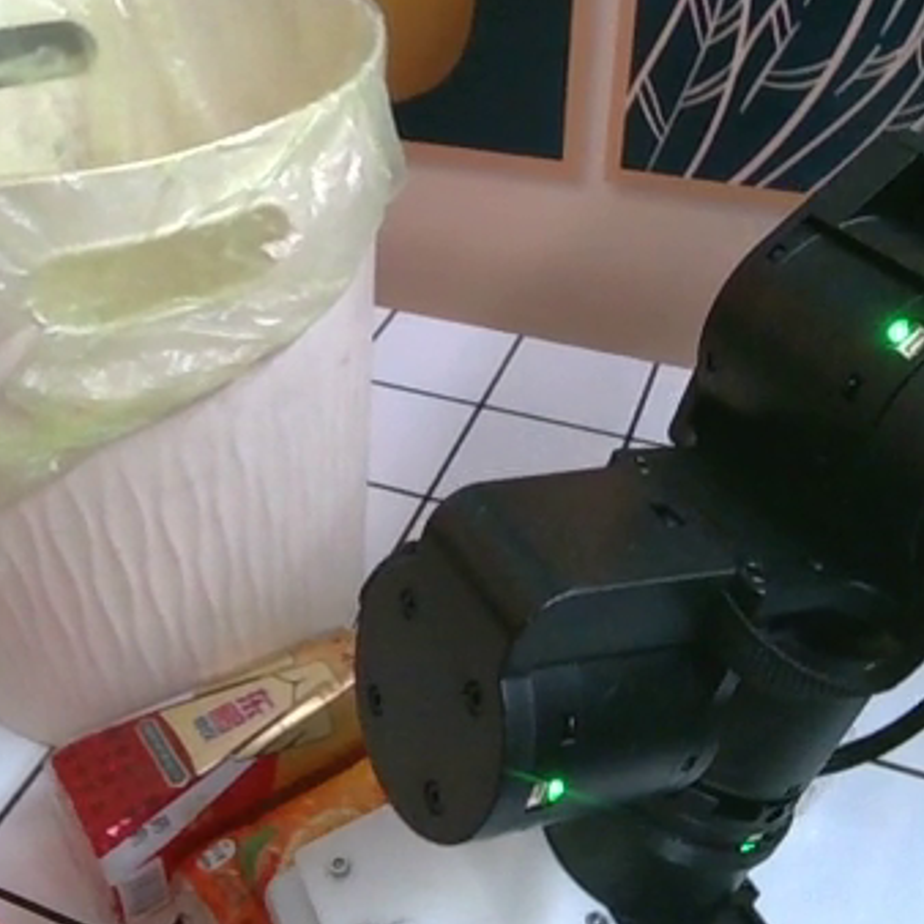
**For the bin at 61,291 to come early in a sideways sweep across the picture, which side should the sweep start on, left or right?**
left

**Hooking the bin at 61,291 and towing it rightward across the picture would take it which way, away from the centre or toward the centre?**
toward the centre

